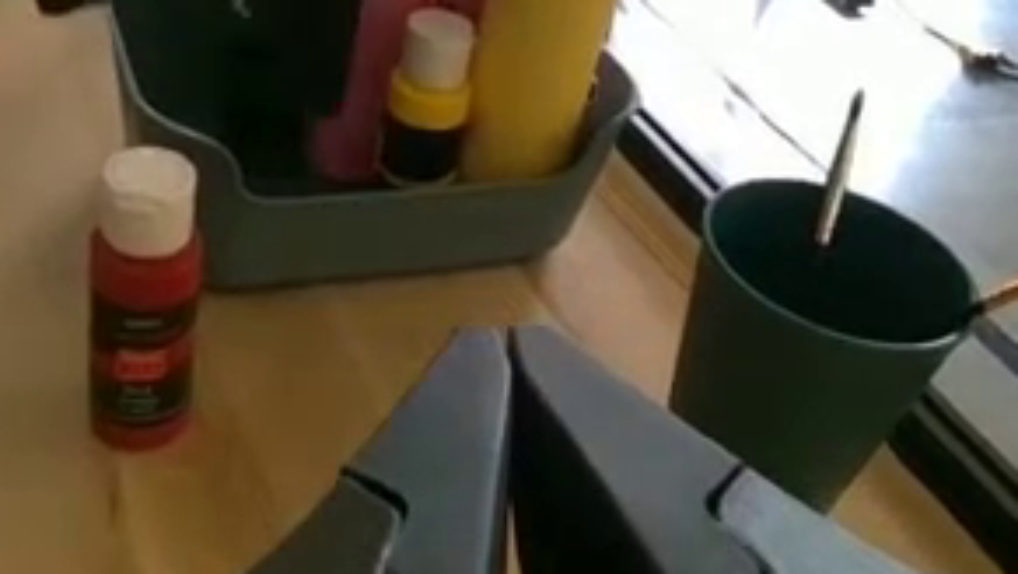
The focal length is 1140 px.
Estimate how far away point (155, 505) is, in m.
0.35
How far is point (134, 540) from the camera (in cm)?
34.0
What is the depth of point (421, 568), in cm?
6.2
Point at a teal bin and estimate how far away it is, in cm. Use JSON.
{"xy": [327, 225], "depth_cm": 42.7}
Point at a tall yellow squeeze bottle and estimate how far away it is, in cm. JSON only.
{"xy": [550, 36], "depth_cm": 43.0}
